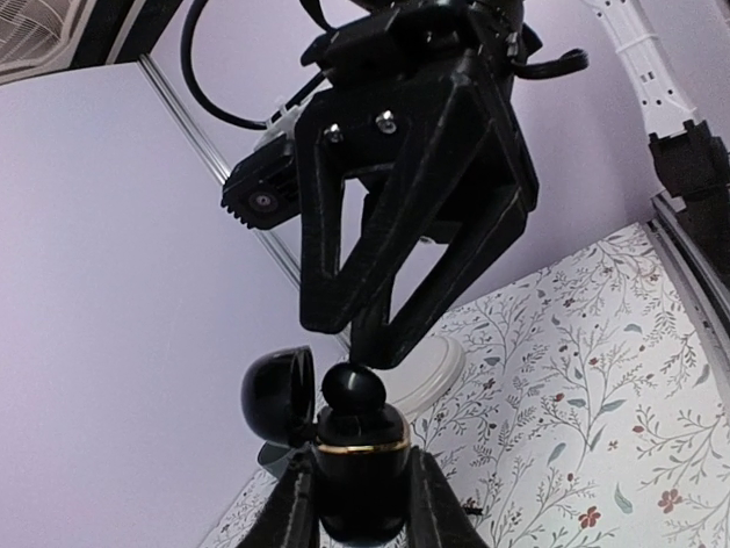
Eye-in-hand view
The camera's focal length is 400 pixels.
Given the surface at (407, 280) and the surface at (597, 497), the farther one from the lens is the surface at (407, 280).
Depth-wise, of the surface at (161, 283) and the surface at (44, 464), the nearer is the surface at (44, 464).
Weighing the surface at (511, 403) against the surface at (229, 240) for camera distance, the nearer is the surface at (511, 403).
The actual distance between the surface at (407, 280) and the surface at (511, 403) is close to 17.1 in.
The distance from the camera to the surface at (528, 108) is 22.8 in.
